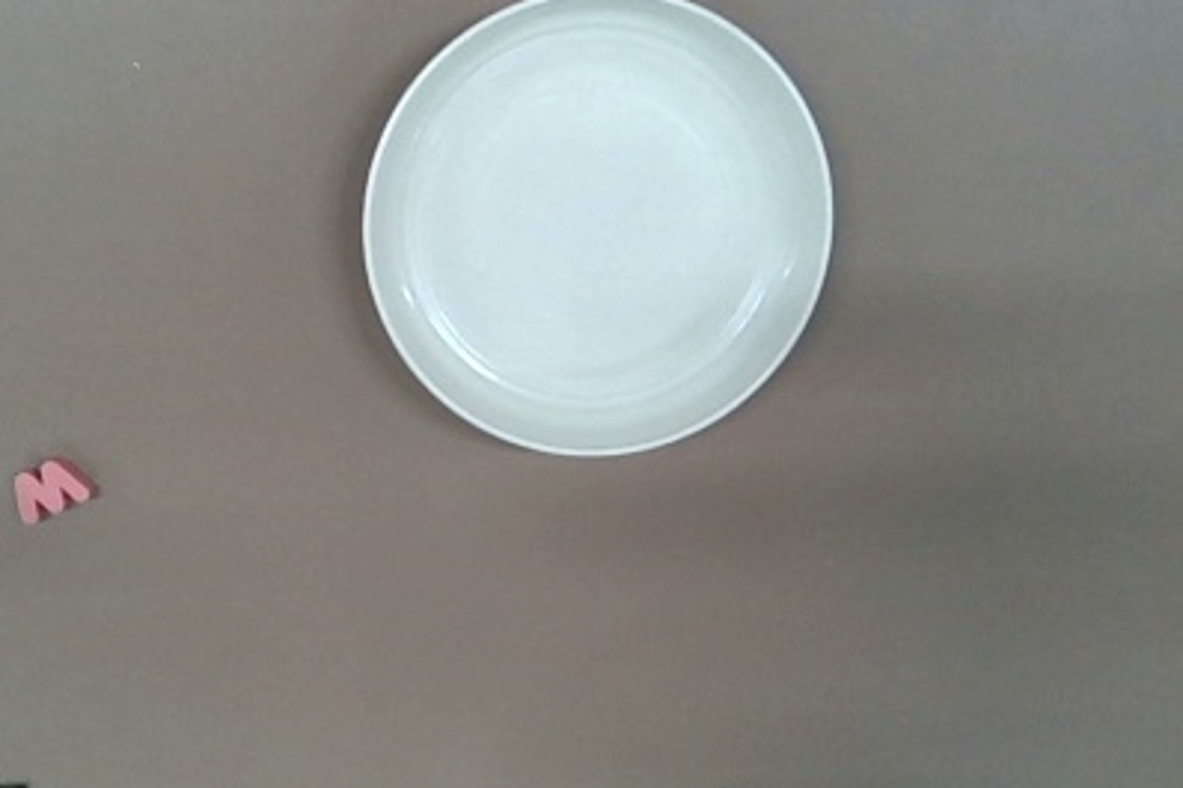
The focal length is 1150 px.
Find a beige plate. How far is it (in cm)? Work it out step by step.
Pixel: (595, 224)
Edges: (364, 221), (833, 221)
Apparent size = 833 - 364 = 469 px
True size: about 19.8 cm
Depth = focal length * true size / apparent size = 1150 * 19.8 / 469 = 48.6 cm
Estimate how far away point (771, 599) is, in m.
0.560
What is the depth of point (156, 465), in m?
0.540
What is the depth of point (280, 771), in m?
0.588
